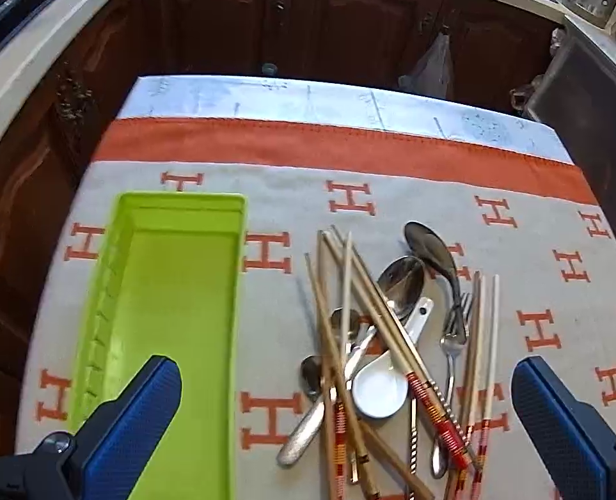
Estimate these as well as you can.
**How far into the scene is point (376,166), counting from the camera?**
17.1in

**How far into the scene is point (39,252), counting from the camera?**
18.4in

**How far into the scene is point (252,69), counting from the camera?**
36.6in

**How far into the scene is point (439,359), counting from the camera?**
12.4in

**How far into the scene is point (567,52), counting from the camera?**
31.2in

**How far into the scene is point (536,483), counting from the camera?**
10.0in

